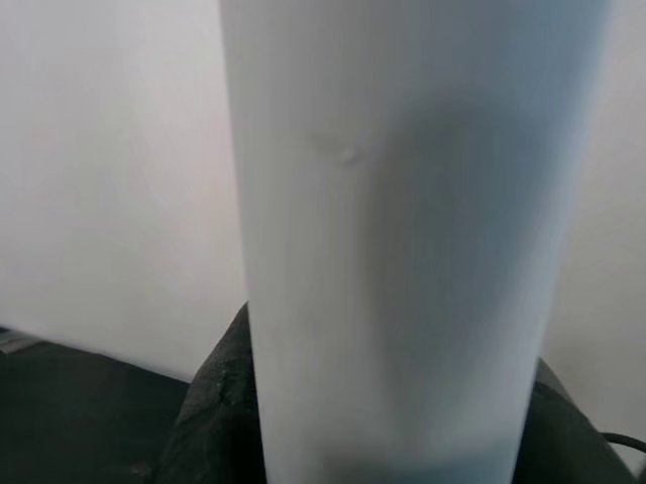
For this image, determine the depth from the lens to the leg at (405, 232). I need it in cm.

roughly 5.7cm

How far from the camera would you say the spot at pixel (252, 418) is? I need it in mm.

roughly 64mm

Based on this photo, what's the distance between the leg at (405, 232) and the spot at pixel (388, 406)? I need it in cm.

roughly 2.8cm

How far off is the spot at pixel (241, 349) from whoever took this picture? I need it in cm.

roughly 7.3cm

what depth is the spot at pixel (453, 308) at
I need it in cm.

roughly 6.1cm

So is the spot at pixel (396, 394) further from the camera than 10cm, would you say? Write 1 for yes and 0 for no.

0

